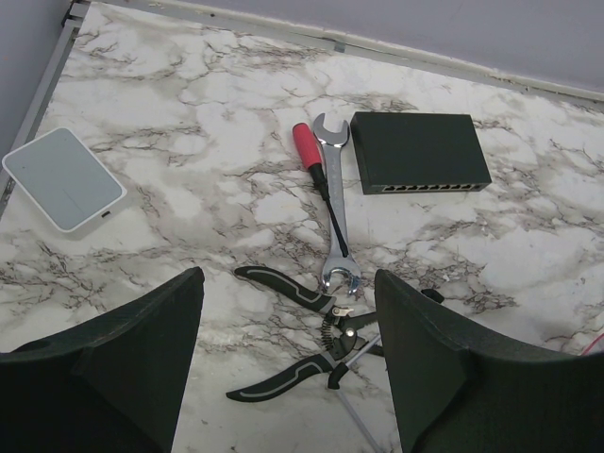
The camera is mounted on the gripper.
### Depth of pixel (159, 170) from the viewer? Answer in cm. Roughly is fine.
Looking through the camera, pixel (159, 170) is about 39 cm away.

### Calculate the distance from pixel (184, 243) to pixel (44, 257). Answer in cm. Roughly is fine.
The straight-line distance between pixel (184, 243) and pixel (44, 257) is 13 cm.

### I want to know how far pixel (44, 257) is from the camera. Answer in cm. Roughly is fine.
From the viewpoint of this photo, pixel (44, 257) is 34 cm away.

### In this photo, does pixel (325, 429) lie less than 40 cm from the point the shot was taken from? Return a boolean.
True

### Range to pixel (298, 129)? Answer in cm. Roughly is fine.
The z-distance from the camera to pixel (298, 129) is 43 cm.

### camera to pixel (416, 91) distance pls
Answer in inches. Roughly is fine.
In this image, the depth of pixel (416, 91) is roughly 20 in.

